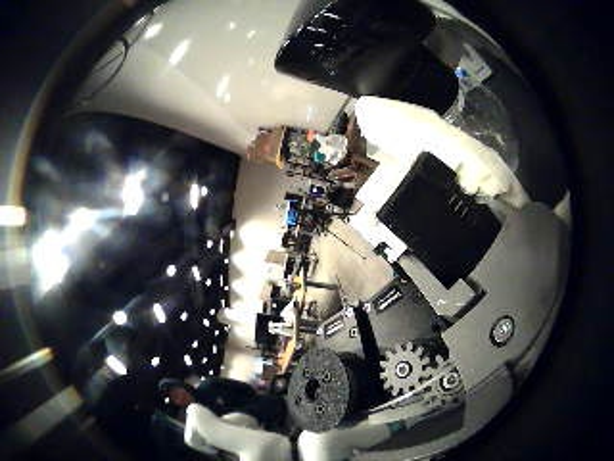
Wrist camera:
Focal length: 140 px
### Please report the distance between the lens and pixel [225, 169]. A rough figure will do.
About 508 centimeters

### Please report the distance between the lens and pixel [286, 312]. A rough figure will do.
About 168 centimeters

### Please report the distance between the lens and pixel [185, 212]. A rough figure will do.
About 341 centimeters

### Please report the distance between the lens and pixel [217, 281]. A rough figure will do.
About 553 centimeters

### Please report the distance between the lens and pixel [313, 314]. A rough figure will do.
About 329 centimeters

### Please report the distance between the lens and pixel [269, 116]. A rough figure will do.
About 146 centimeters

